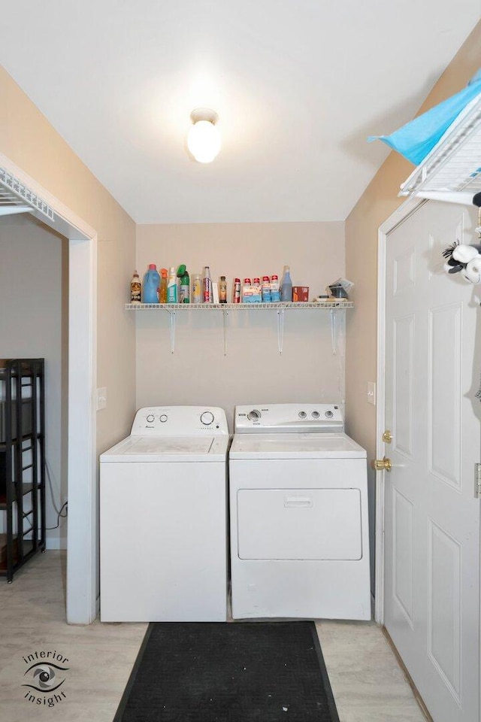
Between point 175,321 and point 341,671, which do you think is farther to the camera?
point 175,321

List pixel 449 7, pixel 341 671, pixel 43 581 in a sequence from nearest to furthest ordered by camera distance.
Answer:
pixel 449 7 < pixel 341 671 < pixel 43 581

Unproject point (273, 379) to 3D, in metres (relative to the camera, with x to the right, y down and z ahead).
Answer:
(0.23, 0.13, 2.79)

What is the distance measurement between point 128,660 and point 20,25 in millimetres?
2485

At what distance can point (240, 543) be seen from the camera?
2039 millimetres

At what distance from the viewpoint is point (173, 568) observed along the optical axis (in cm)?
204

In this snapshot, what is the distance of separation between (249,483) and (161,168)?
172cm

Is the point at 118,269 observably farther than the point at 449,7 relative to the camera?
Yes

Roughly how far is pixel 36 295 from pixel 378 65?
257cm

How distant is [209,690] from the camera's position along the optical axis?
1.65 meters

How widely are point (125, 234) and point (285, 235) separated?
1.11m

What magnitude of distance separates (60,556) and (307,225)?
9.63 ft

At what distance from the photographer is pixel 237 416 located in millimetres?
2617

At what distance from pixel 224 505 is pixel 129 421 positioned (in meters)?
0.98

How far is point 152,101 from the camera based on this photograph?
4.97 feet

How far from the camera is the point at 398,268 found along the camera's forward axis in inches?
72.1

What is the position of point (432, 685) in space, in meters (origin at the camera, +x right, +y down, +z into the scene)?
(0.72, 1.22, 1.46)

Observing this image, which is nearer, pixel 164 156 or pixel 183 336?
pixel 164 156

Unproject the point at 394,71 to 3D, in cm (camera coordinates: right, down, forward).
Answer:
(54, -102, 137)

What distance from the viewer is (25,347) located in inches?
113

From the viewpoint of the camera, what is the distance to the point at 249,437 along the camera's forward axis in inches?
97.8

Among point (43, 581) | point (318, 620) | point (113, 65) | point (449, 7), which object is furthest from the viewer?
point (43, 581)

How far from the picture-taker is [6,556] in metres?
2.55
